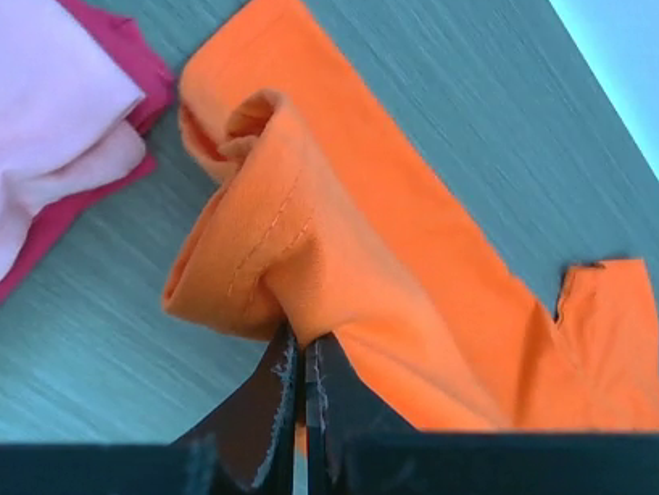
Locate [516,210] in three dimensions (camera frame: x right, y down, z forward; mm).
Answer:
(147, -29, 502)

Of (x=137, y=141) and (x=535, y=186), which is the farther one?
(x=535, y=186)

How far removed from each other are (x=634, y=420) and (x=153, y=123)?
492 mm

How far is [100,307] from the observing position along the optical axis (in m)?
0.314

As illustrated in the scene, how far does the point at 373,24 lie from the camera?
0.427 meters

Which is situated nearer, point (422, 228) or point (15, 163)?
point (15, 163)

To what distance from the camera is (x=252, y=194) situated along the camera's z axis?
0.442ft

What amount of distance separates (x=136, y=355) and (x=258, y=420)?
25.4cm

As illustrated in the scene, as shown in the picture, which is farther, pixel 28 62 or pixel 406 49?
pixel 406 49

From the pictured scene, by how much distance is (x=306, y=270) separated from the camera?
0.141 metres

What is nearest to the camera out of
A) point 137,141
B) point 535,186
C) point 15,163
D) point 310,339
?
point 310,339

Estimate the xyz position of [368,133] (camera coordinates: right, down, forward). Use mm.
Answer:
(25, -74, 413)

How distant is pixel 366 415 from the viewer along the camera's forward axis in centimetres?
9.2

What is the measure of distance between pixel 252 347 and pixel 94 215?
114 millimetres

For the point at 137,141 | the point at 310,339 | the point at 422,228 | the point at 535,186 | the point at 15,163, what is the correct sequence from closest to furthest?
1. the point at 310,339
2. the point at 15,163
3. the point at 137,141
4. the point at 422,228
5. the point at 535,186

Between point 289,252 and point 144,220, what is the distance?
20.8cm

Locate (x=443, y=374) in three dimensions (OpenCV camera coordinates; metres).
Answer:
(0.034, 0.037, 0.185)

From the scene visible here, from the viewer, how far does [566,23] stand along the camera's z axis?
0.556 m

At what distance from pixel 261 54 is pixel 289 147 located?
9.85 inches

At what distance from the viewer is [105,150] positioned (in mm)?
278

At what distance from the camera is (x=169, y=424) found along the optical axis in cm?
33.2

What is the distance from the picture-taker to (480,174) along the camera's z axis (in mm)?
479

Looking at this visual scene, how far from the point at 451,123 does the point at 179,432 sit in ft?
0.937
